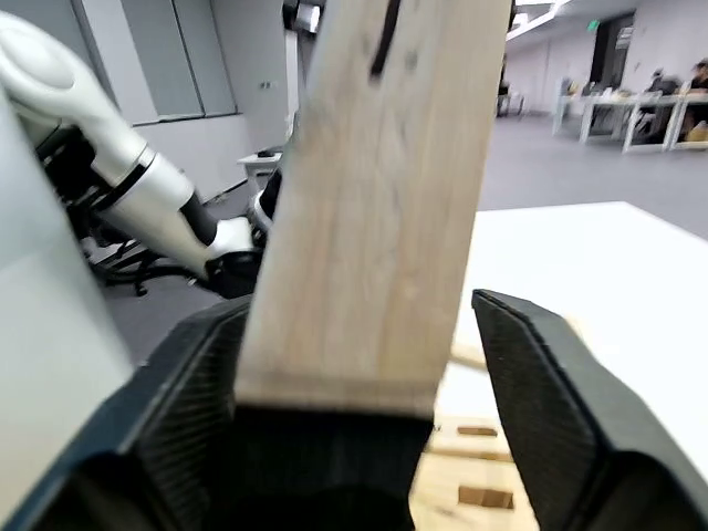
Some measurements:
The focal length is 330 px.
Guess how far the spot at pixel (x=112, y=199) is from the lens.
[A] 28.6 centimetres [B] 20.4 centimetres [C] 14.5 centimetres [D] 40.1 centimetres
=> A
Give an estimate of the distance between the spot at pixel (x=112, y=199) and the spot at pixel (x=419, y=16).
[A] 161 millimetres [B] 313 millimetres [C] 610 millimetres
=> B
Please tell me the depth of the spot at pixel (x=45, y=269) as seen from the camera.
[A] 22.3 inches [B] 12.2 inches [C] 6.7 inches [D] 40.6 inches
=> C
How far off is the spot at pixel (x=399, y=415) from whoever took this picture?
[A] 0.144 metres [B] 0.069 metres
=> B
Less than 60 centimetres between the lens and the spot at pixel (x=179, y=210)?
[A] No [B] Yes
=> B
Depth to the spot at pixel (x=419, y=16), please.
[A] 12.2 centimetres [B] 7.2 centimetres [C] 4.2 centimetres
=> B
